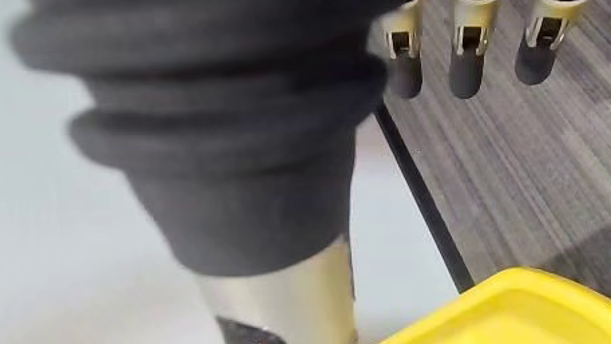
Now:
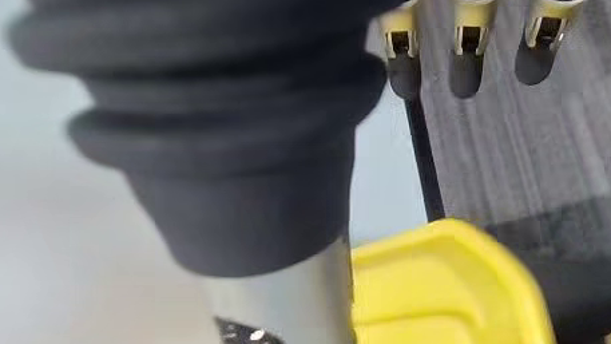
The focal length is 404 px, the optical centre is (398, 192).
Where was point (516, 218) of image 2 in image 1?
[546, 260]
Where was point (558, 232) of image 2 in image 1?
[594, 263]
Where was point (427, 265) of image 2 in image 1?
[503, 323]
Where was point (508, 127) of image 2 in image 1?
[512, 173]
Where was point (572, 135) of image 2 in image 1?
[580, 166]
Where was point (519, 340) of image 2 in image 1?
out of view
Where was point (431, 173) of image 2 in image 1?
[444, 235]
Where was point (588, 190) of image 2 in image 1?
out of view
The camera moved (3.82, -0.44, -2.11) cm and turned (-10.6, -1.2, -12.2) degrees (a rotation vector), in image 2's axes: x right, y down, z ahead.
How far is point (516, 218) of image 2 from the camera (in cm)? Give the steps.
Match in image 1: (546, 260)
Lens distortion: small
Without the rotation = (546, 260) rotated by (10.6, 1.2, 12.2) degrees = (543, 216)
Shift in x = 543 - 516 = 27 px
Pixels from centre = 543 - 398 = 145 px
Depth = (focal length * move right - pixels from centre * move ahead) / shift = (404 * 3.82 - 145 * (-2.11)) / 27 = (1543.28 - (-305.95)) / 27 = 1849.23 / 27 = 68.5 cm
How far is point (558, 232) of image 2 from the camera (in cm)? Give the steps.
Match in image 1: (594, 263)
Lens distortion: small
Without the rotation = (594, 263) rotated by (10.6, 1.2, 12.2) degrees = (588, 228)
Shift in x = 588 - 558 = 30 px
Pixels from centre = 588 - 398 = 190 px
Depth = (focal length * move right - pixels from centre * move ahead) / shift = (404 * 3.82 - 190 * (-2.11)) / 30 = (1543.28 - (-400.9)) / 30 = 1944.18 / 30 = 64.8 cm
